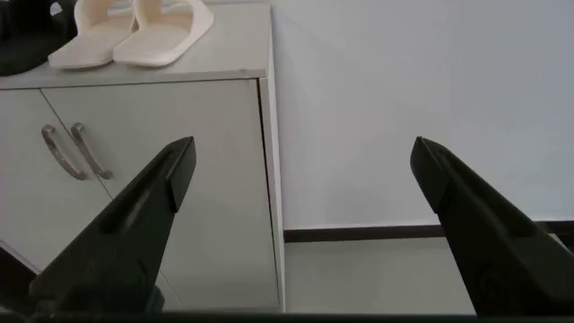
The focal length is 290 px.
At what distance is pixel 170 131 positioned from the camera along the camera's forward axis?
0.378 meters

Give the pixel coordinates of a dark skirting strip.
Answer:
(377, 234)
